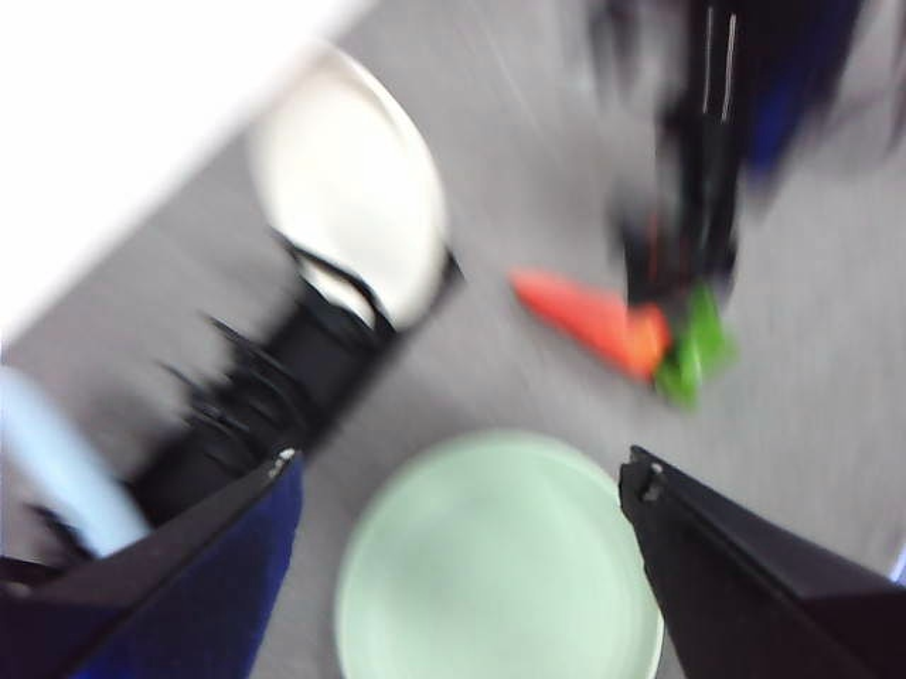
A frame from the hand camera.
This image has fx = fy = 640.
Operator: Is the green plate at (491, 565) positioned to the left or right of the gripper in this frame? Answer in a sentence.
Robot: From the hand's current position, the green plate at (491, 565) is to the right.
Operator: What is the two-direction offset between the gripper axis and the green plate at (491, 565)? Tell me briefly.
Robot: It's 0.7 in right and 8.3 in down.
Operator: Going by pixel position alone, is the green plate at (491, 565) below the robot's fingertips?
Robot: Yes.
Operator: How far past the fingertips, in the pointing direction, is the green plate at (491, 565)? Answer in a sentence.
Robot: The gripper's remaining advance to be level with the green plate at (491, 565) is 8.9 in.
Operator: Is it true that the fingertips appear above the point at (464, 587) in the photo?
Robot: Yes.
